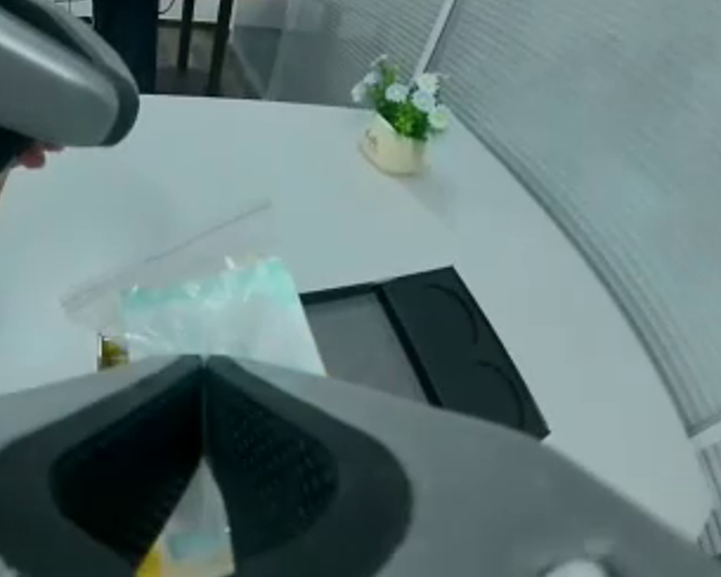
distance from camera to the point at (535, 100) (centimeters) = 82.3
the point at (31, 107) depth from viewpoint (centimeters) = 6.0
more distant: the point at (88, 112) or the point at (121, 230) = point at (121, 230)
